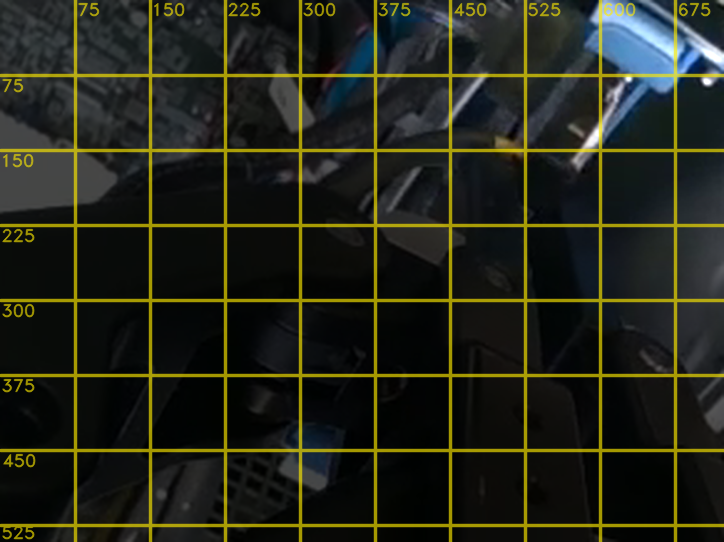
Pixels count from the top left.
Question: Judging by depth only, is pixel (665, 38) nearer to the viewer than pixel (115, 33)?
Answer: Yep.

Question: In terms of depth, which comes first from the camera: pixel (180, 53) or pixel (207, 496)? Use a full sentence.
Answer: When pixel (180, 53) and pixel (207, 496) are compared by distance to the camera, the closer is pixel (207, 496).

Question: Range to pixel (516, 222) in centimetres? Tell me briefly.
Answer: The camera is separated from pixel (516, 222) by 14.3 cm.

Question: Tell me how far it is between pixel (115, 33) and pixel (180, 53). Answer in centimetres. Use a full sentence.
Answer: A string stretched from pixel (115, 33) to pixel (180, 53) would measure 2.1 cm.

